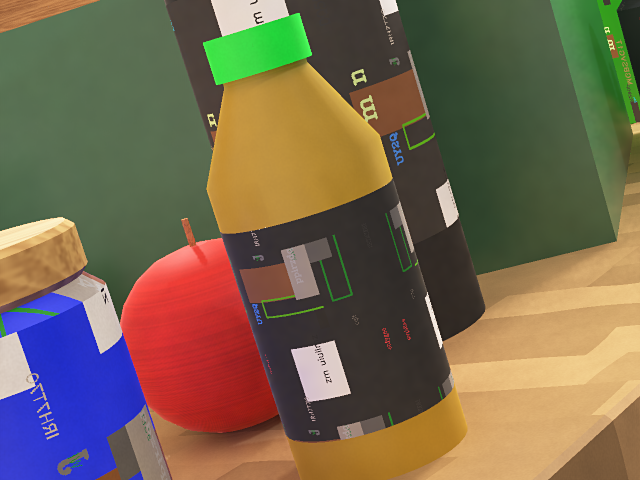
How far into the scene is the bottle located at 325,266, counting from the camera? ~39.6 cm.
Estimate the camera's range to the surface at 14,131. ~67.3 cm.
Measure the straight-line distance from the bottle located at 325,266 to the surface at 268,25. ~7.1 cm.
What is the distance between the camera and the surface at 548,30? ~60.1 cm.
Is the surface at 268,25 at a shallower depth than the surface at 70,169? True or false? True.
